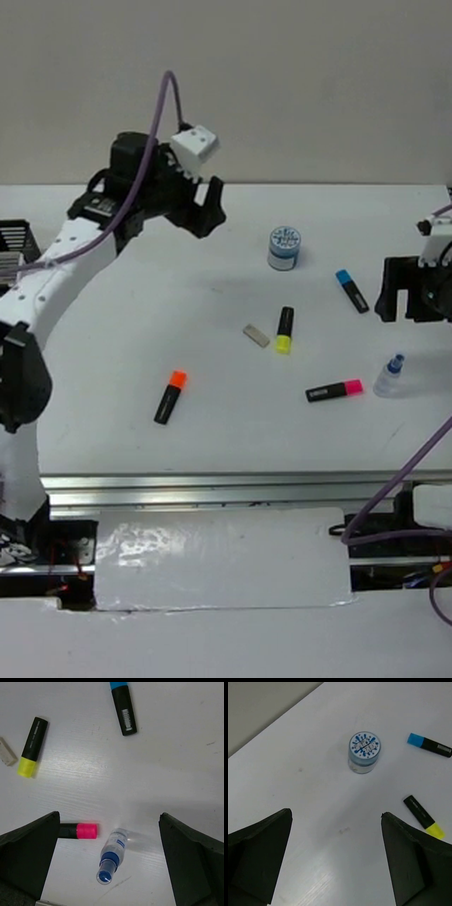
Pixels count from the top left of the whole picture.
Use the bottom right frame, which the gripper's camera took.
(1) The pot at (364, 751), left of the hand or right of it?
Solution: That's right.
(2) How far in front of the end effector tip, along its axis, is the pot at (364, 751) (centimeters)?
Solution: The pot at (364, 751) is 20.8 centimeters ahead.
